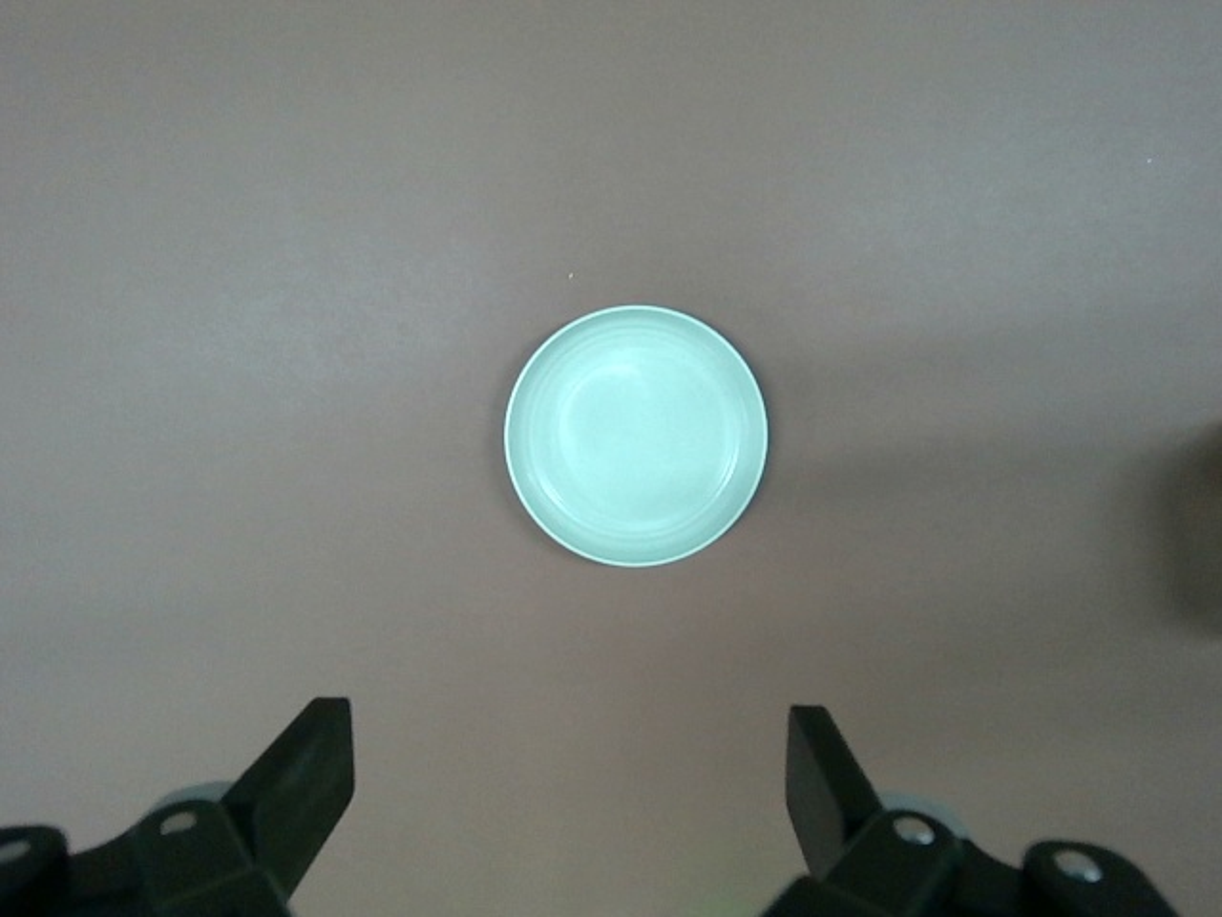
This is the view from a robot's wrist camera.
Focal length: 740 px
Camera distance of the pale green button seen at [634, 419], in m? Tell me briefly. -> 0.552 m or so.
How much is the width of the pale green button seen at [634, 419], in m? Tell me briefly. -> About 0.190 m, judging by the image.
